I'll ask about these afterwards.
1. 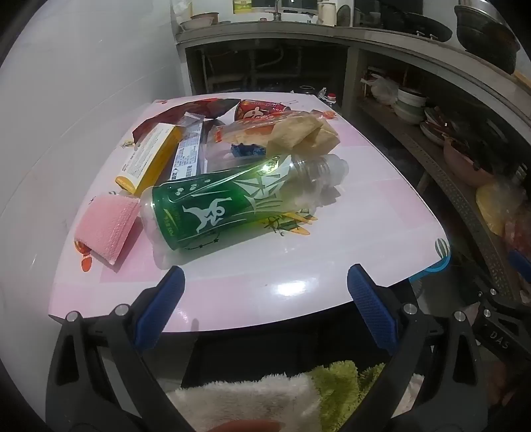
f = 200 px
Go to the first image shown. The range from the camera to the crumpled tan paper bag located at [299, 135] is 19 centimetres.
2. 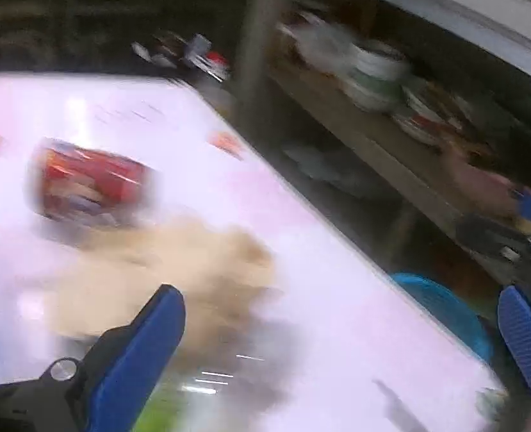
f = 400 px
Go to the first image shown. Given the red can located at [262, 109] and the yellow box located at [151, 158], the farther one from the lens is the red can.
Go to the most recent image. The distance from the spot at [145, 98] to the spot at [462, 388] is 51 centimetres.
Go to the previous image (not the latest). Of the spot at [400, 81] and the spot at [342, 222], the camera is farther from the spot at [400, 81].
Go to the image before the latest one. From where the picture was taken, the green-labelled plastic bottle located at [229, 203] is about 17 centimetres away.
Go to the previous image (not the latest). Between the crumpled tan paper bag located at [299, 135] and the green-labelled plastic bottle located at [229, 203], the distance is 9 centimetres.
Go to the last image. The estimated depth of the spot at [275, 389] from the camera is 25 centimetres.
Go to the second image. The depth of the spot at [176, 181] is 40 centimetres.
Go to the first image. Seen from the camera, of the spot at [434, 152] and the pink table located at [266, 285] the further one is the spot at [434, 152].
